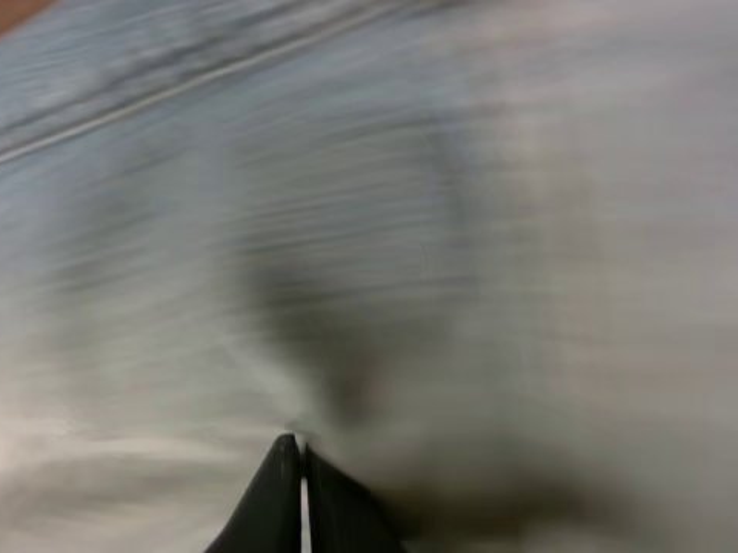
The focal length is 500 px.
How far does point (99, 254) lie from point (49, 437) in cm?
6.4

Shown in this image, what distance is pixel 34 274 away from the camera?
0.133 meters

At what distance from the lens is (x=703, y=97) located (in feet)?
0.205

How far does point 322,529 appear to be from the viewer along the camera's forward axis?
61 millimetres

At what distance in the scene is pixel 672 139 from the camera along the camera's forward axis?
0.213ft

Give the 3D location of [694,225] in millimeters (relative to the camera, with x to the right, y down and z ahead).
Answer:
(40, -6, 66)

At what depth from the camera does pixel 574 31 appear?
0.069m

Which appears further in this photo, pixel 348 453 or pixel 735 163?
pixel 348 453

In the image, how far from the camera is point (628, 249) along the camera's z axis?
0.229 ft

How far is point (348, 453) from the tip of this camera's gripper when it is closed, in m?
0.006

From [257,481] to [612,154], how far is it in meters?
0.066

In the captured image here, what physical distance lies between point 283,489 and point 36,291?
10.9 cm

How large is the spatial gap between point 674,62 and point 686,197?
17 mm

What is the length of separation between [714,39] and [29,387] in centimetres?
17.5

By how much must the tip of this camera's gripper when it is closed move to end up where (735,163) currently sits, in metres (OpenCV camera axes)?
(0.053, -0.048, -0.032)

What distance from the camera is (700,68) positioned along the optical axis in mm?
64

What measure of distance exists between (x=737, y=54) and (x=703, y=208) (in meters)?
0.018

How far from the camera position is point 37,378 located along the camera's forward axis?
0.139 m

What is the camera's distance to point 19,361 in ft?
0.463

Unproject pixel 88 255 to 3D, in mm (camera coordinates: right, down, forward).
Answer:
(-73, -5, 123)

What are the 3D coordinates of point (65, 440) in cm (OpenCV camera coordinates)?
(-8.9, 4.8, 13.8)
